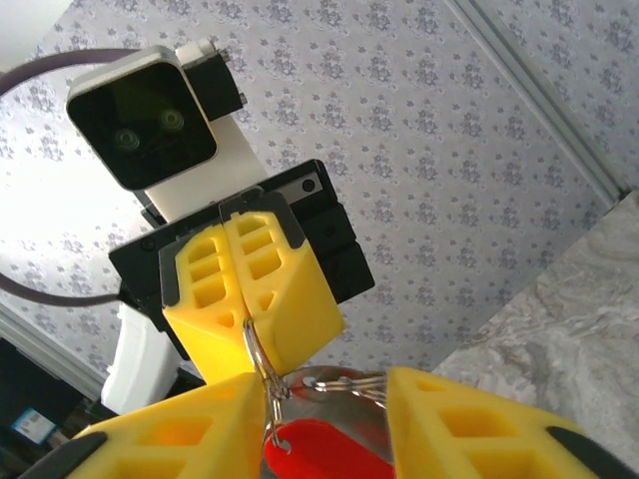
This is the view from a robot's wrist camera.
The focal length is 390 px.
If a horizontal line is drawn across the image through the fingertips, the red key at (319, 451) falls below it.
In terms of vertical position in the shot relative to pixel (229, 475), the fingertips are further up.
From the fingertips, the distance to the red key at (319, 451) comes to 0.020 m.
